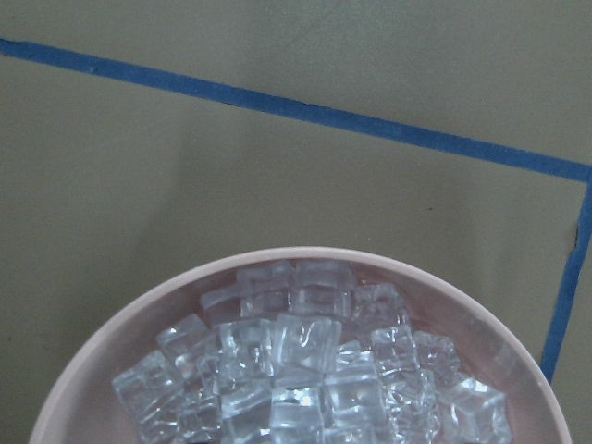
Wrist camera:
Depth estimate for the point at column 387, row 352, please. around 191 mm
Depth estimate for the point at column 282, row 49, please. around 235 mm
Depth estimate for the point at column 516, row 53, please. around 238 mm
Depth estimate for the point at column 500, row 101, please. around 239 mm
Depth estimate for the point at column 32, row 191, please. around 239 mm
